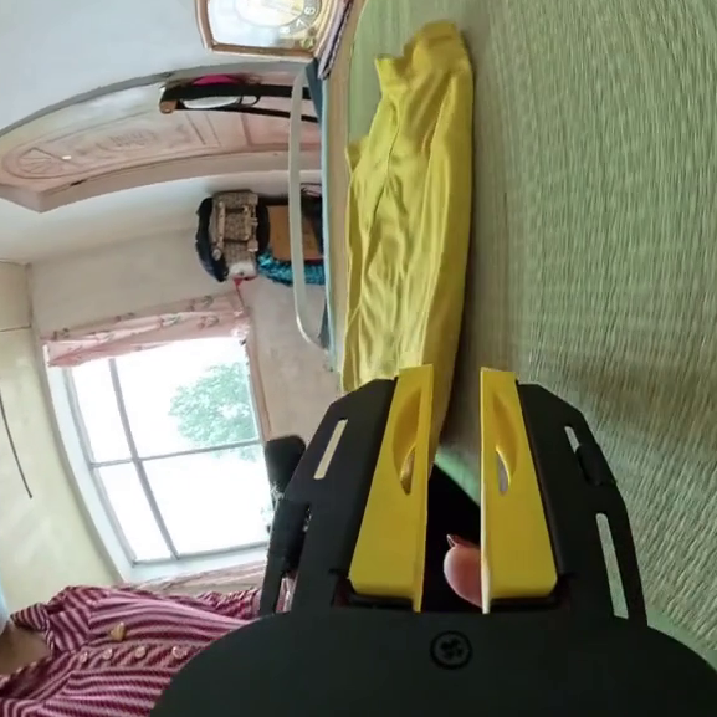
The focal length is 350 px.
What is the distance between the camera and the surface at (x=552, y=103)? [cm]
10.6 cm
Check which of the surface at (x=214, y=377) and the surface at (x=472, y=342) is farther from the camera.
the surface at (x=214, y=377)
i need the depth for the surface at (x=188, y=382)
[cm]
302.4 cm
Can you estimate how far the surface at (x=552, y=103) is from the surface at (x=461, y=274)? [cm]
10.0 cm
